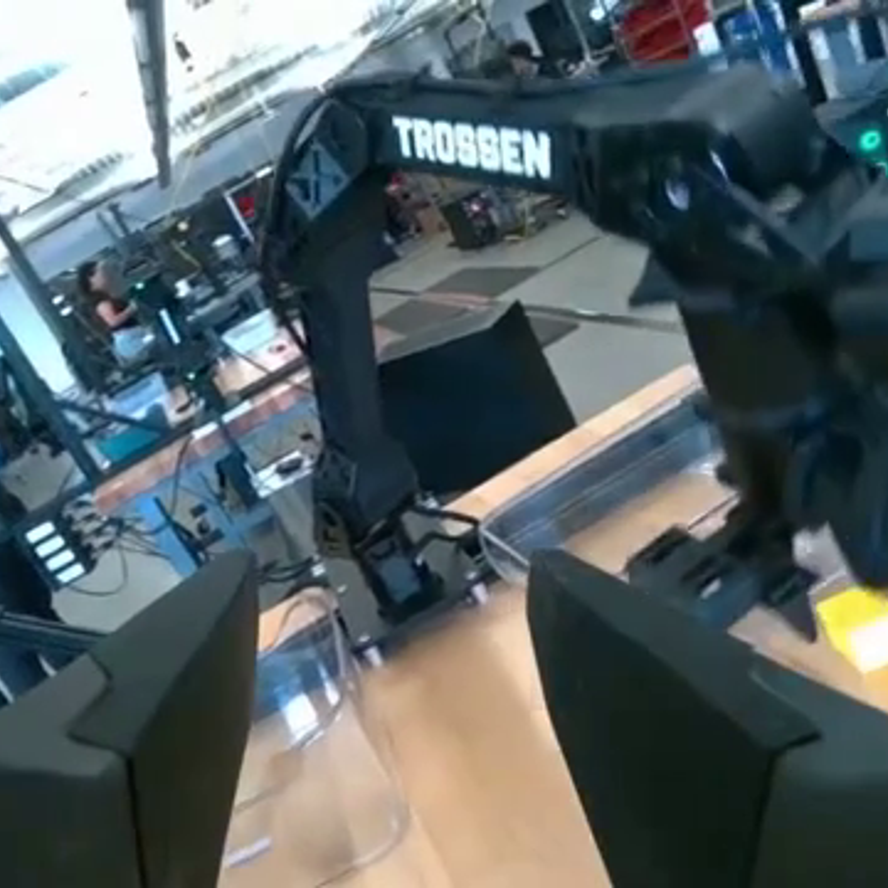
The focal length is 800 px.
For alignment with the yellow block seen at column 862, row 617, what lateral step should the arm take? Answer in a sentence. The horizontal offset in the image from the tool tip to the yellow block seen at column 862, row 617 is 28 centimeters to the right.
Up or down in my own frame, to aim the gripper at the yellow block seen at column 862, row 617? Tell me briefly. The gripper should go down.
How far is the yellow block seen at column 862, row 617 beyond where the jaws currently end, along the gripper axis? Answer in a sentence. In the pointing direction, the distance still to close between the jaws and the yellow block seen at column 862, row 617 is 27 centimeters.
